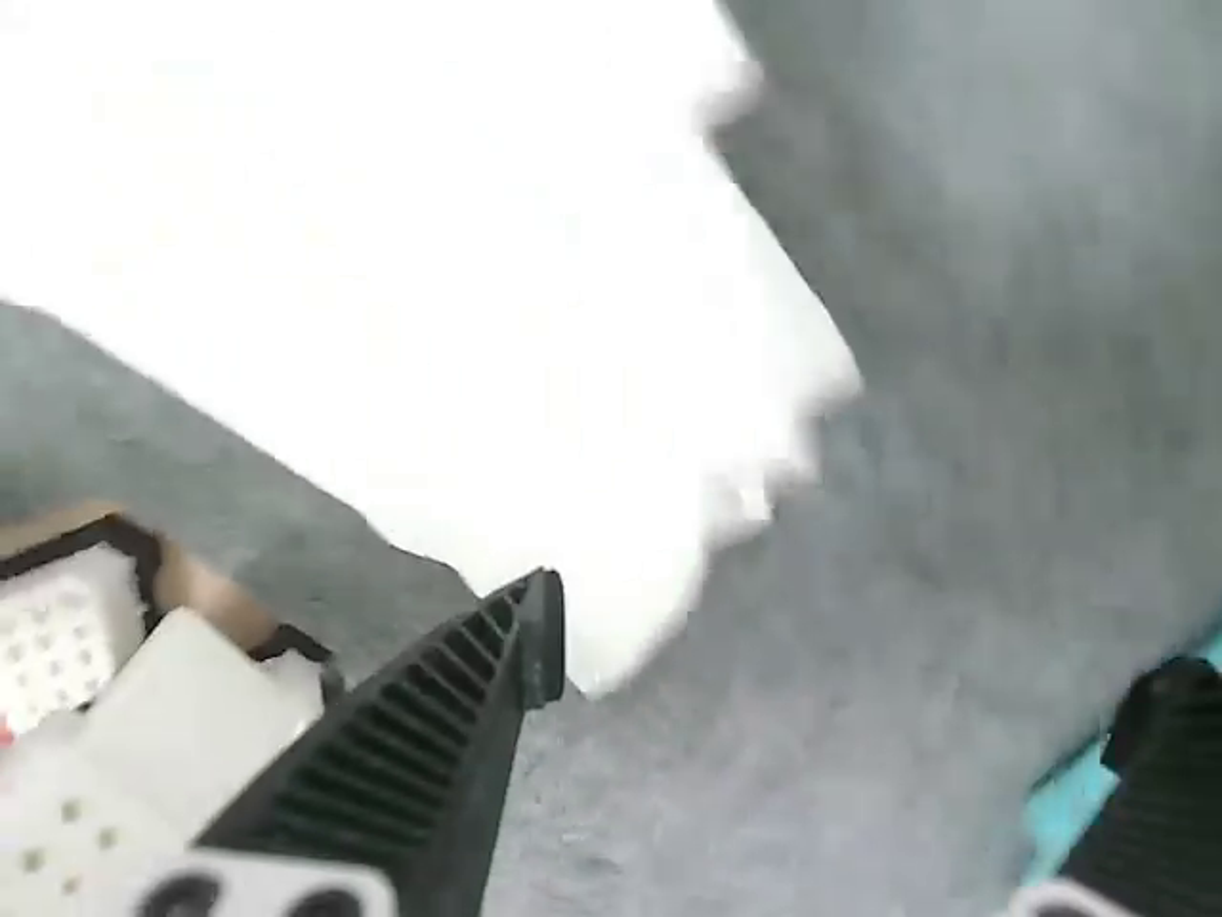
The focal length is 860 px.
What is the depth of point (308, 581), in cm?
22.7
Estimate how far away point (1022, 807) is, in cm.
24.8
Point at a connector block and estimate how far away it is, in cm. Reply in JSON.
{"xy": [113, 705], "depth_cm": 19.6}
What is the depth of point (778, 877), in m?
0.27
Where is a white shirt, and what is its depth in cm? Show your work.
Position in the image: (419, 249)
Endpoints: (100, 345), (844, 345)
Size in the image = 844 - 100 = 744 px
Physical size: about 17.1 cm
Distance from the camera = focal length * physical size / size in the image = 860 * 17.1 / 744 = 19.8 cm
